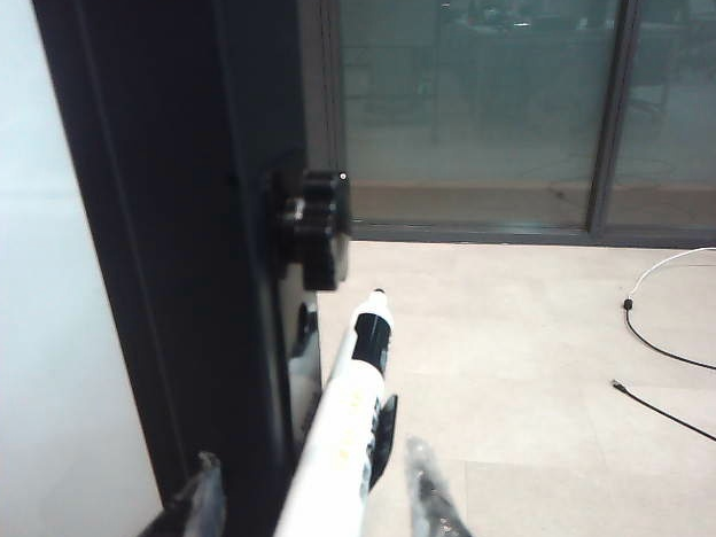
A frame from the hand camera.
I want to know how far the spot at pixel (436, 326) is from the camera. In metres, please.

around 1.70 m

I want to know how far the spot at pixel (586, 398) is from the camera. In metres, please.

around 1.36 m

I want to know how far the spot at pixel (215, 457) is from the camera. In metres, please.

around 0.11 m

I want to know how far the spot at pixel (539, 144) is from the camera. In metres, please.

around 2.06 m

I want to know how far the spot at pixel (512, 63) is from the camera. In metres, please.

around 1.94 m

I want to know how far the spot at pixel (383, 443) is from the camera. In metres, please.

around 0.12 m

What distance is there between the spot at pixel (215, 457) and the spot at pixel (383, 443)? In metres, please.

around 0.04 m

